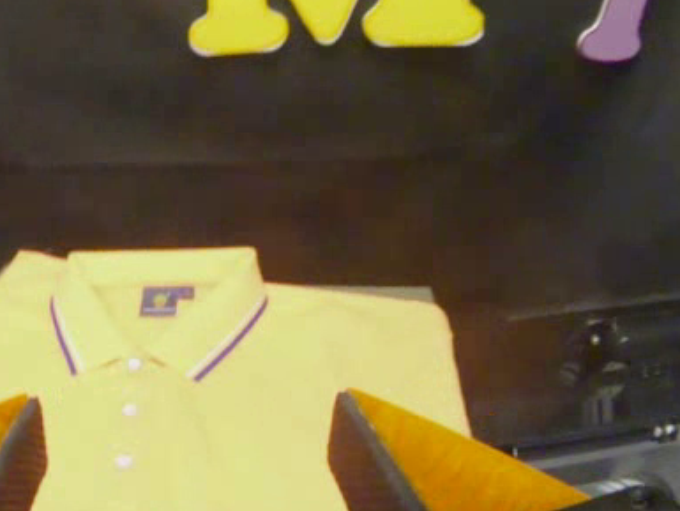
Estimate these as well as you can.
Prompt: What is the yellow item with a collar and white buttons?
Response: A polo shirt

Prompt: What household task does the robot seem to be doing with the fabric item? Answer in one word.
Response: Folding

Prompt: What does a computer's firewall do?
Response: Blocks unwanted network traffic

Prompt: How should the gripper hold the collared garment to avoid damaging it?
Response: Gently, by a fabric edge

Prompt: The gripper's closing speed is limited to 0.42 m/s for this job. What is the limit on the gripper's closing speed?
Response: The gripper's closing speed is limited to 0.42 m/s.

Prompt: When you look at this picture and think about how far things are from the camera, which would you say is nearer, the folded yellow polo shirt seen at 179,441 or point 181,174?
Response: the folded yellow polo shirt seen at 179,441

